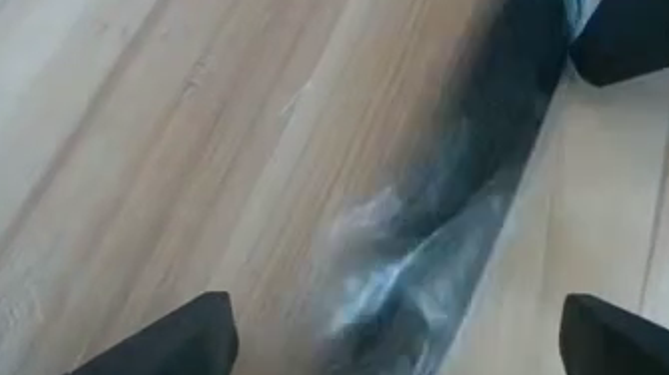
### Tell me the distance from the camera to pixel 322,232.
Pixel 322,232 lies at roughly 12.2 centimeters from the camera.

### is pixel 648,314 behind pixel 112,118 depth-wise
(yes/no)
Yes.

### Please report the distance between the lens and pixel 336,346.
The scene depth at pixel 336,346 is 11.6 centimeters.

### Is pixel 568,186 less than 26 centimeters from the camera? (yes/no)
Yes.

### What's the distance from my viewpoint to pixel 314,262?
The z-distance from the camera to pixel 314,262 is 12.0 centimeters.

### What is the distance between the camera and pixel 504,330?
The range from the camera to pixel 504,330 is 12.7 centimeters.

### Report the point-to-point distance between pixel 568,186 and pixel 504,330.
The distance of pixel 568,186 from pixel 504,330 is about 3.9 centimeters.

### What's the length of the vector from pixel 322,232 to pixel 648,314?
A string stretched from pixel 322,232 to pixel 648,314 would measure 7.6 centimeters.

